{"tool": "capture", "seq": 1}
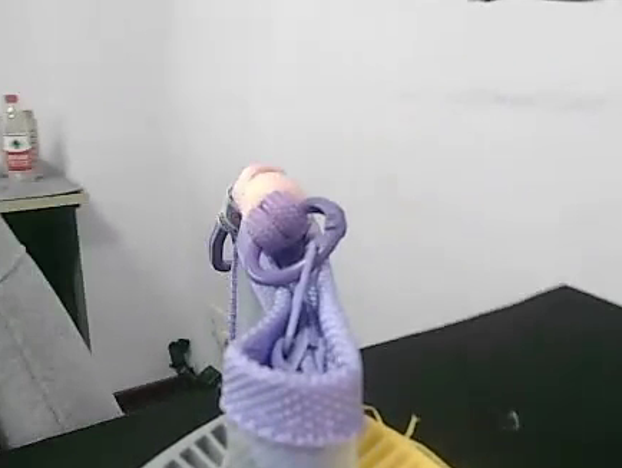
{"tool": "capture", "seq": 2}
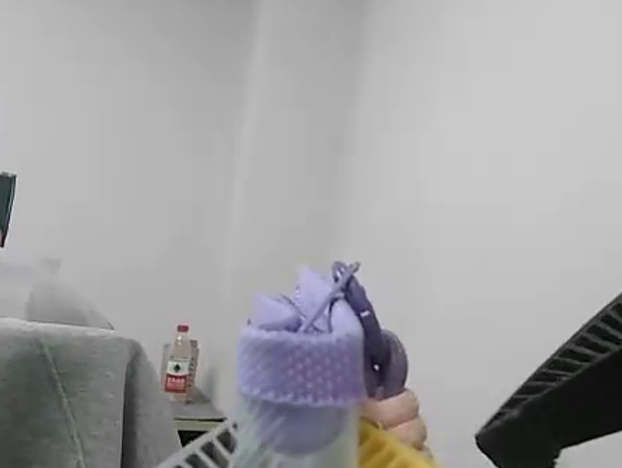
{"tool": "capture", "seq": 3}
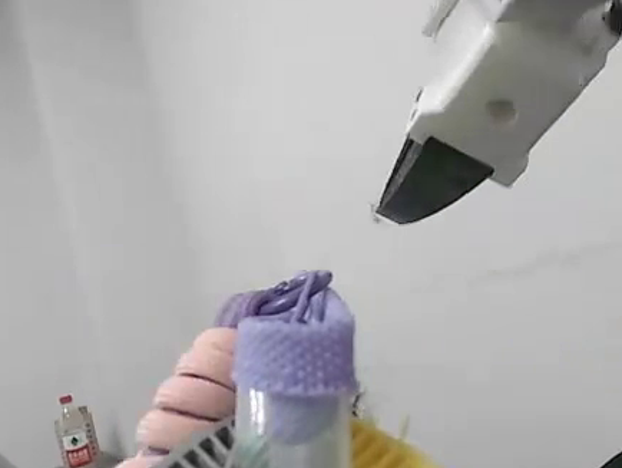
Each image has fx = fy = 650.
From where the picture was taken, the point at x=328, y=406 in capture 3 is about 4.1 in away.
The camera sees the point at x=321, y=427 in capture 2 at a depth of 3.9 in.
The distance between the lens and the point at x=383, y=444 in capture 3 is 4.4 in.
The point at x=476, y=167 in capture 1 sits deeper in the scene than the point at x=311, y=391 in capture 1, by 30.2 in.
